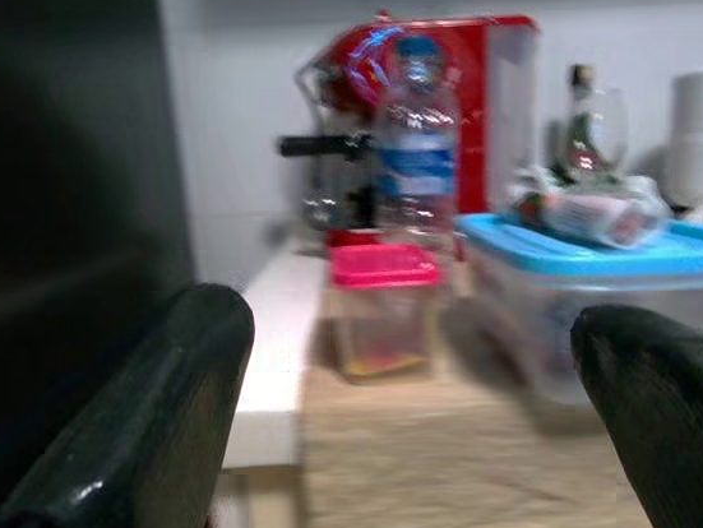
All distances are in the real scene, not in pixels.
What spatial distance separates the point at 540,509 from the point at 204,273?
684 millimetres

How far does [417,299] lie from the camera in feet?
0.891

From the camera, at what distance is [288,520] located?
27.2cm

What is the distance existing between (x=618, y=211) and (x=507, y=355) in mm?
95

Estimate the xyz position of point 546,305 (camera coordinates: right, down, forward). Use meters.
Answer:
(0.083, 0.018, 0.219)

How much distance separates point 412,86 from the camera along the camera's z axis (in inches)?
14.64

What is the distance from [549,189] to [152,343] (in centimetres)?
26.5

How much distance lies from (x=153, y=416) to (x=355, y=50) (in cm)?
55.4

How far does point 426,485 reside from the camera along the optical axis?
0.810ft

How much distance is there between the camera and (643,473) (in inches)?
3.04

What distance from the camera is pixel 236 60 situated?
79.4cm

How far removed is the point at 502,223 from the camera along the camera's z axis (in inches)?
12.74

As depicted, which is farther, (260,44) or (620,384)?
(260,44)

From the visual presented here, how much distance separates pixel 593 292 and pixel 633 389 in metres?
0.144

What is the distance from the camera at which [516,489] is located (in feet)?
0.799

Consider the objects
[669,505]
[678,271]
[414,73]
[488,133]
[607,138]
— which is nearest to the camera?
[669,505]

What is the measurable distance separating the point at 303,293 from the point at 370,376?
204mm

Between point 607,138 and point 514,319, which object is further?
point 607,138

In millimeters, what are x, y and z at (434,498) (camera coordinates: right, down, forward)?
(40, 113, 247)

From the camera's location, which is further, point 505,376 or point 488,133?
point 488,133

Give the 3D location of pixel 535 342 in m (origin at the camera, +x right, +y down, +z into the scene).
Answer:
(0.083, 0.036, 0.231)

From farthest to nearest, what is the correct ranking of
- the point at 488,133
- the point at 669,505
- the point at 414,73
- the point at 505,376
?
the point at 488,133 > the point at 414,73 > the point at 505,376 > the point at 669,505

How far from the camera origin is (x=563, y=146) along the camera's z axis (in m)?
0.682
